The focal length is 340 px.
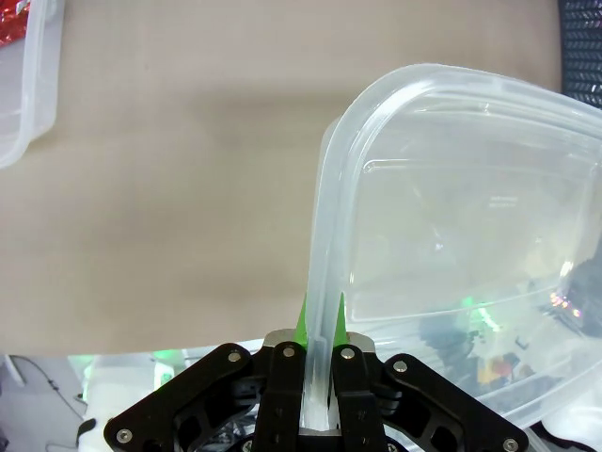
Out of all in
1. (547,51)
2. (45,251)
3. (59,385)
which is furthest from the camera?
(59,385)

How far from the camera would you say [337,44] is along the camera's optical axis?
1.049 feet

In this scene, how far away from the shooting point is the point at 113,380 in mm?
462

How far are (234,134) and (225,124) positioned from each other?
0.01 metres

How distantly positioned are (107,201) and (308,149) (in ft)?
0.73

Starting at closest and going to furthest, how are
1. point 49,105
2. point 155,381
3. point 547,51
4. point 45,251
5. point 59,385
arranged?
point 49,105 < point 45,251 < point 547,51 < point 155,381 < point 59,385

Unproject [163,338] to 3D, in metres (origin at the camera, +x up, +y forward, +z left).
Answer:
(-0.137, 0.397, 0.176)

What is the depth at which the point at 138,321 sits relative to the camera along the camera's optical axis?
15.00 inches

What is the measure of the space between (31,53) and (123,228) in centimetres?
21.0

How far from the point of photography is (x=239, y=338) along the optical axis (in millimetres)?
424

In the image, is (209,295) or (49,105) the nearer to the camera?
(49,105)

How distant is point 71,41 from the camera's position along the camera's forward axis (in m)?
0.25

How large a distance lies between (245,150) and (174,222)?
109 mm

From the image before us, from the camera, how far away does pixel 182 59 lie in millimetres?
291

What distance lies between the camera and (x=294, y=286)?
0.41 meters

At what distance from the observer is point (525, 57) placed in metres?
0.37

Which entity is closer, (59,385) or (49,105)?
(49,105)

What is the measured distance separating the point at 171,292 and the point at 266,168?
0.18m

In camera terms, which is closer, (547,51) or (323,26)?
(323,26)

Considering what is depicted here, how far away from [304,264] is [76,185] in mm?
277

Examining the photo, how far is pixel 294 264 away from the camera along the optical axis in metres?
0.40

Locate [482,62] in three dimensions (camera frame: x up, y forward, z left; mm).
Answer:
(218, 361, -235)

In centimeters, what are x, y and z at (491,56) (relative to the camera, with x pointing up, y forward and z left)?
(23.2, 36.0, -25.2)
